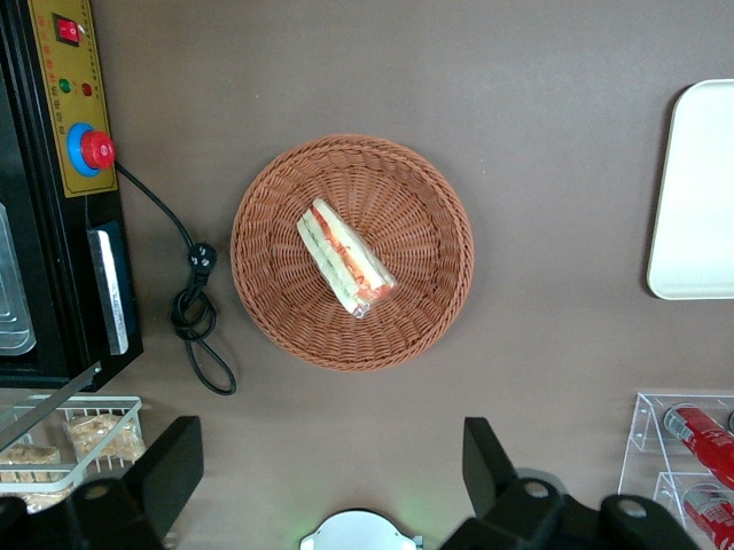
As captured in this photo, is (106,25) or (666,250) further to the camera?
(666,250)

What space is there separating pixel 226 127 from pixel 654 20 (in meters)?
0.51

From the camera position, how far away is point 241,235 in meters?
0.53

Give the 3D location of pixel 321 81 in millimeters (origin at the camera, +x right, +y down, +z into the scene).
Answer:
(-58, -239, 532)

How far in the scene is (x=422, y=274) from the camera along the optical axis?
0.58 meters

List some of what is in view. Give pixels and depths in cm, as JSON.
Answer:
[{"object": "basket", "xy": [435, 293], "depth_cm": 57.5}, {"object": "sandwich", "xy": [344, 258], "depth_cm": 49.5}]

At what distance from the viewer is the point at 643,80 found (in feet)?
1.69

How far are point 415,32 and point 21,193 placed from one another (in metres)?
0.45

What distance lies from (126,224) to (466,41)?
0.49 meters

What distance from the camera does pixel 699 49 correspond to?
505mm

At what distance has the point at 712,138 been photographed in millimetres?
528

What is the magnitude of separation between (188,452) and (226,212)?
0.49m

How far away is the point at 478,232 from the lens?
576 mm

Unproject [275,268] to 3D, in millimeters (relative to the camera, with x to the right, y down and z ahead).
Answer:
(-125, -16, 590)

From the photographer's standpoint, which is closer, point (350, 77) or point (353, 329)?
point (350, 77)

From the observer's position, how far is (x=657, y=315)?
0.60 m

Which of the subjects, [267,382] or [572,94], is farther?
[267,382]

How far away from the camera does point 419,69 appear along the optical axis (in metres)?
0.52
